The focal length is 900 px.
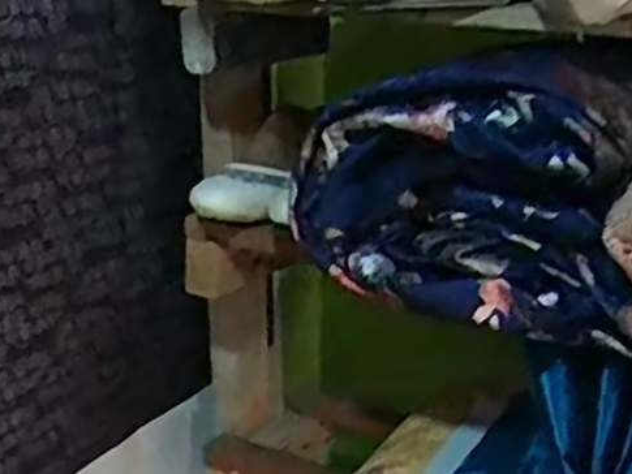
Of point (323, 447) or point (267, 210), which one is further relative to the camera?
point (323, 447)

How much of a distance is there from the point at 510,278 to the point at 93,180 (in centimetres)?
40.5

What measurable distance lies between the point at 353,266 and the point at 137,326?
311 millimetres

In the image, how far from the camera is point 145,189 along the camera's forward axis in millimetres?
888

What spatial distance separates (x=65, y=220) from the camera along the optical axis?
817 mm

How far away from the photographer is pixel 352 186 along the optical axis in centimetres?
69.0

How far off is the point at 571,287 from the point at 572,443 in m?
0.112

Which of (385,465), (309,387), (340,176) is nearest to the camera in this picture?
(340,176)

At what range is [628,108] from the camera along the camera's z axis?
2.048 feet

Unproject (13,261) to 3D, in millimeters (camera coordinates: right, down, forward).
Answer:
(-258, 21, 766)

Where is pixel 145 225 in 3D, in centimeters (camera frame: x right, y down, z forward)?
(-17.1, -1.1, 89.7)

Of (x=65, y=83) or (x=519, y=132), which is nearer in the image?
(x=519, y=132)

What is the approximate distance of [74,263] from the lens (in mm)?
834

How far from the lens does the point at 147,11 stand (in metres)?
0.833

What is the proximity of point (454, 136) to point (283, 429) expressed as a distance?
48.1 cm

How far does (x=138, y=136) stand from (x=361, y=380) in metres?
0.542

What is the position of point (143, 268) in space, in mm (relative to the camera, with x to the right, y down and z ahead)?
(-174, 32, 906)

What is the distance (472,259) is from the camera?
650 mm

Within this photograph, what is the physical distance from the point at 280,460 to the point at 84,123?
386 millimetres

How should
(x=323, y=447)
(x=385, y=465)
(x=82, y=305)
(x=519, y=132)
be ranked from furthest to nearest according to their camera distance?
(x=323, y=447)
(x=82, y=305)
(x=385, y=465)
(x=519, y=132)

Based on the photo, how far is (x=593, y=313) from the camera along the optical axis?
633 mm

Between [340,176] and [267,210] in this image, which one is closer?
[340,176]

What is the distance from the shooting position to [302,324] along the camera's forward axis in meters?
1.248
